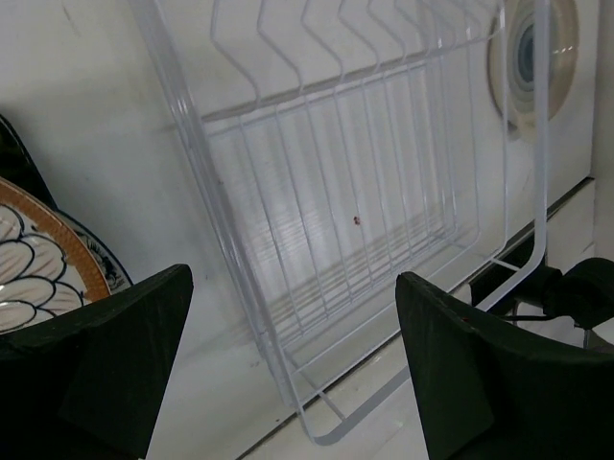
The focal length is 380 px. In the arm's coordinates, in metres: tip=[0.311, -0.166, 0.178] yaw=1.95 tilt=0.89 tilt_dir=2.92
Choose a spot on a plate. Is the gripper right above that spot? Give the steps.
Plate: at (52, 277)
Where the gripper would land: (175, 221)
Offset right in the image ≈ -0.080 m
Offset up in the image ≈ -0.018 m
Image right, in the arm's axes = (cos(yaw), sin(yaw)) = (cos(1.95), sin(1.95)) = (-0.370, 0.929)
Image up, in the arm's axes = (-sin(yaw), cos(yaw)) = (-0.929, -0.370)
Move = offset right × image right + offset up × image up = -0.080 × (-0.370, 0.929) + (-0.018) × (-0.929, -0.370) = (0.046, -0.068) m
Target = tip + move = (0.311, -0.166) + (0.046, -0.068) = (0.357, -0.234) m
Distance to move = √(0.046² + (-0.068)²) = 0.082 m
Lined up (within 0.02 m)? 0.082 ≥ 0.02, so no
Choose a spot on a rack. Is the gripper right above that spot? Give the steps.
Rack: at (352, 163)
Where the gripper would land: (175, 221)
Offset right in the image ≈ 0.172 m
Offset up in the image ≈ 0.045 m
Image right, in the arm's axes = (cos(yaw), sin(yaw)) = (cos(1.95), sin(1.95)) = (-0.370, 0.929)
Image up, in the arm's axes = (-sin(yaw), cos(yaw)) = (-0.929, -0.370)
Move = offset right × image right + offset up × image up = 0.172 × (-0.370, 0.929) + 0.045 × (-0.929, -0.370) = (-0.105, 0.143) m
Target = tip + move = (0.311, -0.166) + (-0.105, 0.143) = (0.206, -0.023) m
Distance to move = √((-0.105)² + 0.143²) = 0.177 m
Lined up (within 0.02 m)? 0.177 ≥ 0.02, so no
